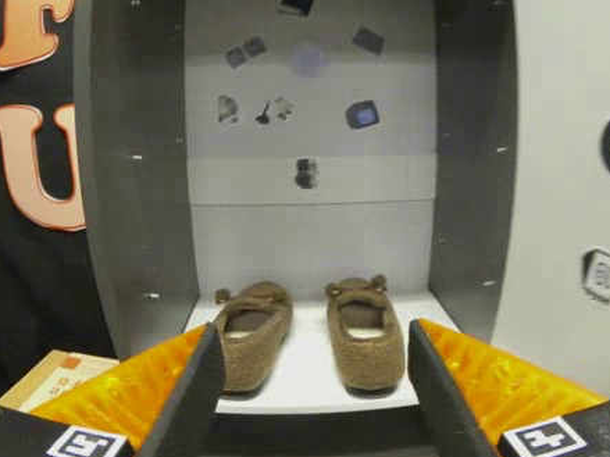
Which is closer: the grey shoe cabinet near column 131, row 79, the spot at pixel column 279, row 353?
grey shoe cabinet near column 131, row 79
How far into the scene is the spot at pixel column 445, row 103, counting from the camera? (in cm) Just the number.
53.4
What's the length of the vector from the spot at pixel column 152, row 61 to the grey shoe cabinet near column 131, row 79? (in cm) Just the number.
7.0
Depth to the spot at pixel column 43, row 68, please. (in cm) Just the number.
67.1
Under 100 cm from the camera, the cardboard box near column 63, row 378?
yes
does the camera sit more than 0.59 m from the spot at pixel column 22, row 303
yes
